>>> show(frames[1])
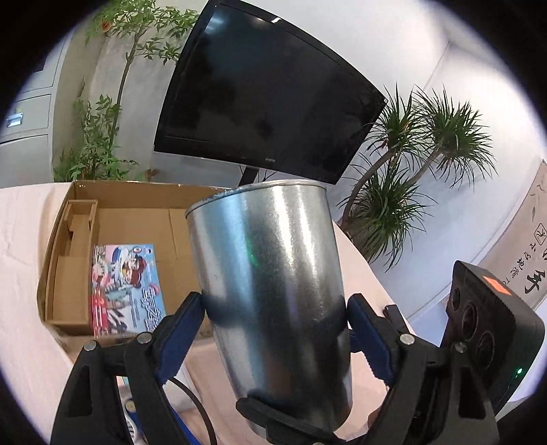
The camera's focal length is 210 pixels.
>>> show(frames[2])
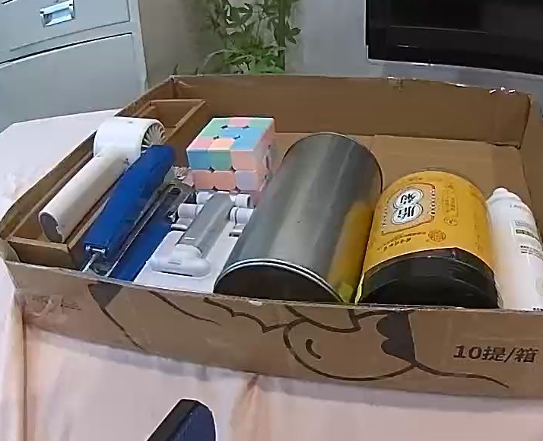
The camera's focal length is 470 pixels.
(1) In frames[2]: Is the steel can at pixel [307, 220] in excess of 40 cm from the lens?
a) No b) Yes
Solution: a) No
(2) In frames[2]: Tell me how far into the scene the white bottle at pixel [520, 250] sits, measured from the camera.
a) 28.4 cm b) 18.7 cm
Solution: a) 28.4 cm
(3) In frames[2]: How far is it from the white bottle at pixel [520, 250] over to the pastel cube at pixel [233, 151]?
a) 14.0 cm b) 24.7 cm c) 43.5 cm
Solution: b) 24.7 cm
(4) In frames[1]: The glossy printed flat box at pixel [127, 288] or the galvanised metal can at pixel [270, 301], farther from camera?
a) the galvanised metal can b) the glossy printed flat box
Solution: b) the glossy printed flat box
